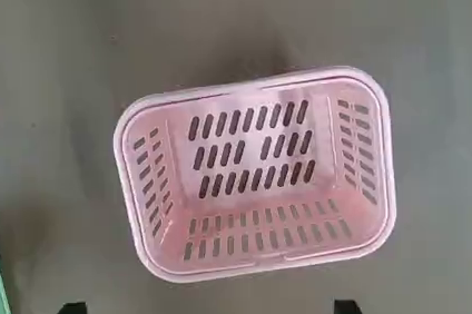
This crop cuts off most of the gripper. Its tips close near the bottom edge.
L/R of the small pink basket at <265, 174> w.r.t. gripper: right
depth to the small pink basket at <265, 174>: 592 mm
